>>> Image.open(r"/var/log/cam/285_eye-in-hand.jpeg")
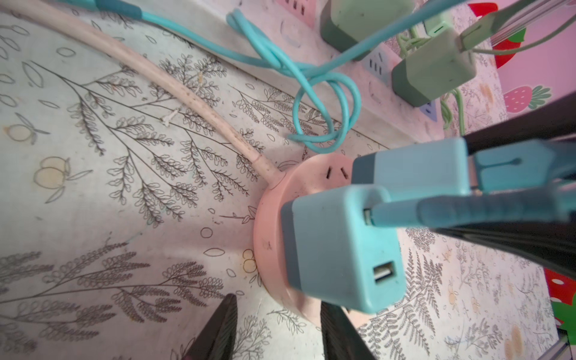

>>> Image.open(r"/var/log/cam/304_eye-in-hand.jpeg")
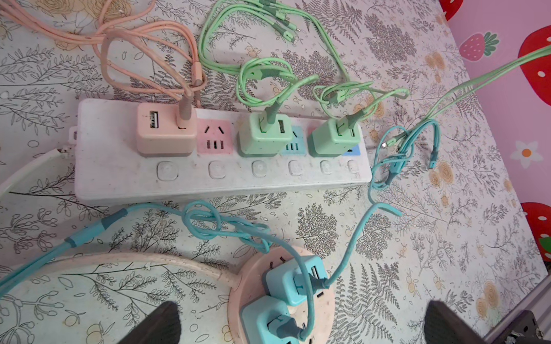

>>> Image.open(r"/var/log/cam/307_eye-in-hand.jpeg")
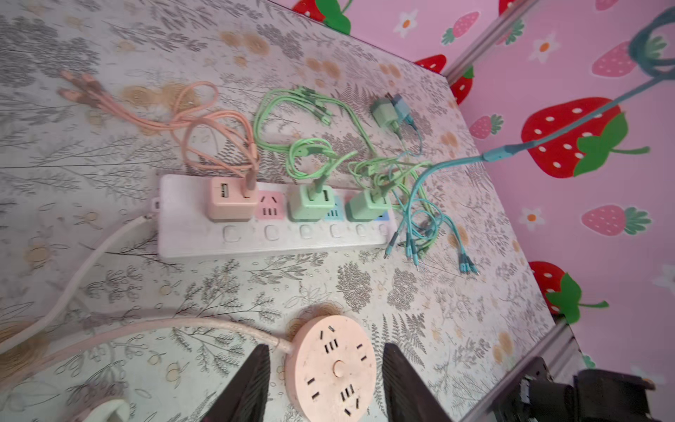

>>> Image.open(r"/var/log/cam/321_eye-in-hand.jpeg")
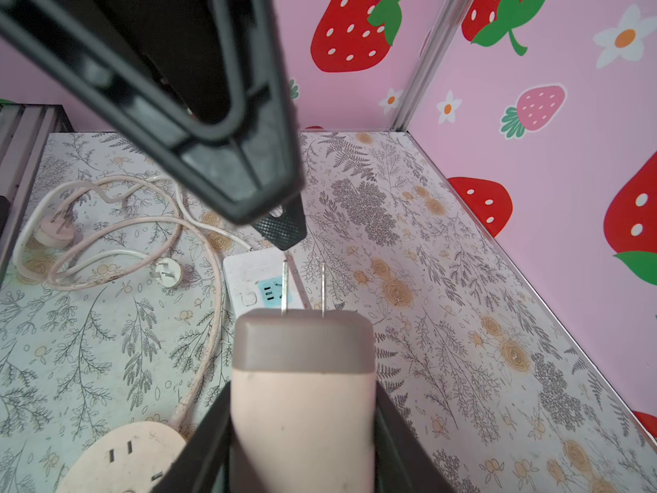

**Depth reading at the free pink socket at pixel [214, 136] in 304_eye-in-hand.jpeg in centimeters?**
26.7 cm

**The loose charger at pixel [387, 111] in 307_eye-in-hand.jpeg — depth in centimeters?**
46.6 cm

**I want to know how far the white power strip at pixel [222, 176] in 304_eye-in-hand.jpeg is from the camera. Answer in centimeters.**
25.9 cm

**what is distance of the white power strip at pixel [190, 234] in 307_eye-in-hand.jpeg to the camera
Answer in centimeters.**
22.1 cm

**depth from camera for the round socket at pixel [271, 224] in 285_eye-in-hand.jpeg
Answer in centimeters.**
10.5 cm

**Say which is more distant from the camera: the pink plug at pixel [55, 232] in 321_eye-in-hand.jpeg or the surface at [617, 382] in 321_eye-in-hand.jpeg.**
the surface at [617, 382] in 321_eye-in-hand.jpeg

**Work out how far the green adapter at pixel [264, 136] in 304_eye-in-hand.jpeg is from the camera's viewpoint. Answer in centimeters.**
23.7 cm

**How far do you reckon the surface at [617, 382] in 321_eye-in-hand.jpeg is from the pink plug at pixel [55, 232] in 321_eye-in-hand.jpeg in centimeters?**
76.9 cm

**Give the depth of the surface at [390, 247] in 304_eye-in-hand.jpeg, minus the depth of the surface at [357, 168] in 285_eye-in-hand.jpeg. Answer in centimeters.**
25.8 cm

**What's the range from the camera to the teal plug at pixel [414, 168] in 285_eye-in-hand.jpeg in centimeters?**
8.3 cm

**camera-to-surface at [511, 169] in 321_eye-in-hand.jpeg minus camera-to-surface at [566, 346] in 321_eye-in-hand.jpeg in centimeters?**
9.0 cm

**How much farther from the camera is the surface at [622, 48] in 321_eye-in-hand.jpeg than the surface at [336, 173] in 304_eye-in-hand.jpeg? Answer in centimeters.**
8.0 cm

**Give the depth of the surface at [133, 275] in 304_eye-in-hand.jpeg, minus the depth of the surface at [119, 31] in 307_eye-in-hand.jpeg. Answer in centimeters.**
-4.3 cm

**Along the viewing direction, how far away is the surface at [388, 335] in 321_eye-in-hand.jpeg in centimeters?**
37.0 cm

